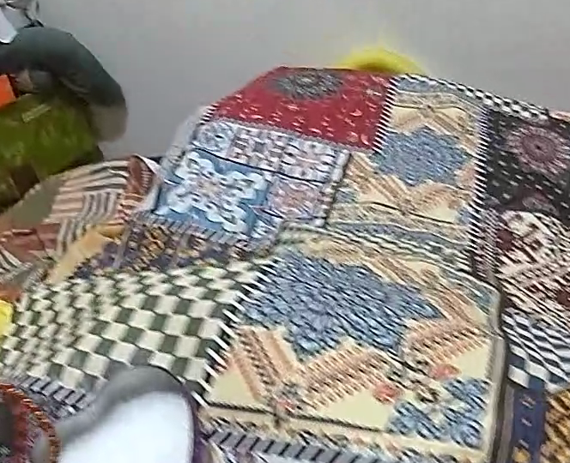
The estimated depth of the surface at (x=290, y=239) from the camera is 0.577 m.
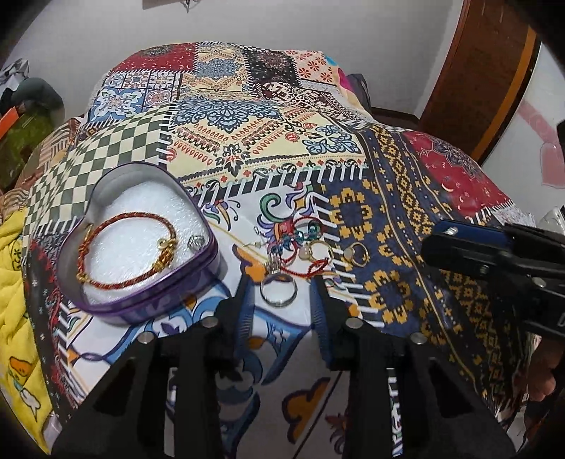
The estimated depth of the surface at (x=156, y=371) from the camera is 0.053 m.
